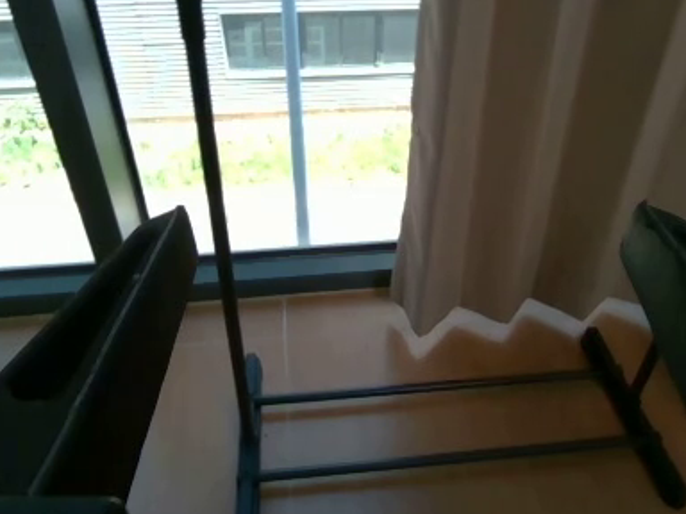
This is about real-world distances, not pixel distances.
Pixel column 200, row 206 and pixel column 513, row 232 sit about 71.2 centimeters from each other.
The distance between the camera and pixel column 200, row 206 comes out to 138.5 centimeters.
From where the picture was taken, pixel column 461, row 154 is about 107.4 centimeters away.
